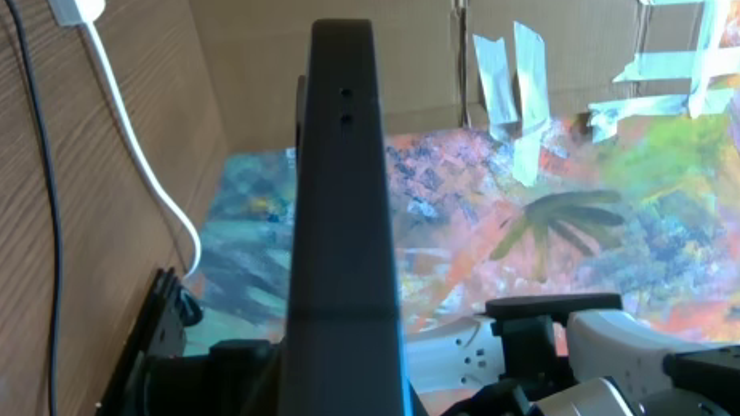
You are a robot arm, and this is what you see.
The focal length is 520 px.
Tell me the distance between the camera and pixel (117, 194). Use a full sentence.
The camera's distance to pixel (117, 194) comes out to 51.6 cm.
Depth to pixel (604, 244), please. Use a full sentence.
The photo places pixel (604, 244) at a depth of 116.9 cm.
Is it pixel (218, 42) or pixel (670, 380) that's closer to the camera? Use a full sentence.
Comparing how far pixel (218, 42) and pixel (670, 380) are from the camera, the nearer is pixel (670, 380).
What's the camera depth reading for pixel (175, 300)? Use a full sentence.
In this image, the depth of pixel (175, 300) is roughly 57.9 cm.
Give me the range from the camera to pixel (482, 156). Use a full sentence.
Seen from the camera, pixel (482, 156) lies at a depth of 101.8 cm.
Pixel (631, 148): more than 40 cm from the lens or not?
yep
